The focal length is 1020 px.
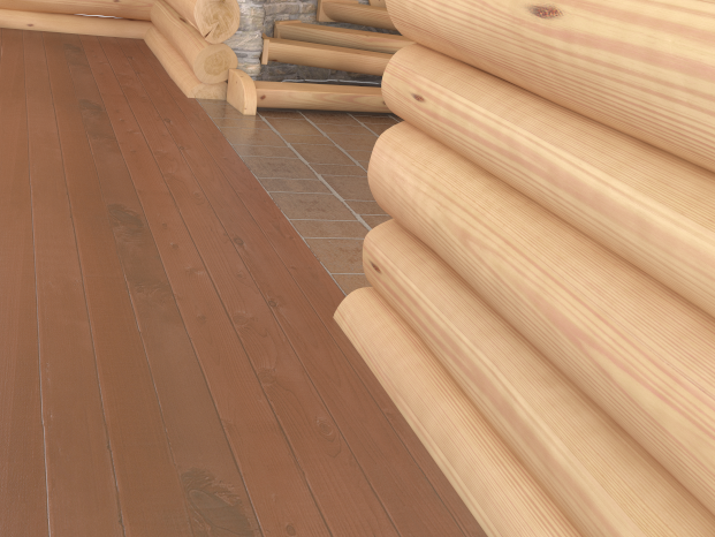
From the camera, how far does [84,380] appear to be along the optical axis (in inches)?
139

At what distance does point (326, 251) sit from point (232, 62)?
366 centimetres

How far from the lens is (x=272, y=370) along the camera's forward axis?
149 inches

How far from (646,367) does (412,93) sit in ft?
5.67

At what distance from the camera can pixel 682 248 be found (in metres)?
2.26

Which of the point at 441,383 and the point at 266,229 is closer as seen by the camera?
the point at 441,383

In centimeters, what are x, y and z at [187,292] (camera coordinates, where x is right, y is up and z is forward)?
(-74, -10, 441)

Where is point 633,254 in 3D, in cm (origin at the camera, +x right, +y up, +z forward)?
(67, 4, 248)

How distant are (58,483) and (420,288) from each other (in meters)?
1.43

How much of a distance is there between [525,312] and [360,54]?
245 inches

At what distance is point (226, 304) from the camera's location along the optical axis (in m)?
4.33

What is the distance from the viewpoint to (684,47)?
2.21 m

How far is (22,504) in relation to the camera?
2.82 metres

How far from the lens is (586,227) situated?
2.70m

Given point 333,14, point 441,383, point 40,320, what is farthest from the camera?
point 333,14

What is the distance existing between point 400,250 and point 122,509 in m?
1.58

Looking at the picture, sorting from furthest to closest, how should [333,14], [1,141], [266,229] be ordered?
[333,14], [1,141], [266,229]

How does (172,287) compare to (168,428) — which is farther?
(172,287)

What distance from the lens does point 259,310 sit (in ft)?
14.2

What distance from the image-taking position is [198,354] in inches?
151

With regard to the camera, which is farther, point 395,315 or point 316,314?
point 316,314

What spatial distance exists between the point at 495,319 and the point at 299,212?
2.56 metres

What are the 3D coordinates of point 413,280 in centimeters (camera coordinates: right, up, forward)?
(21, -4, 376)
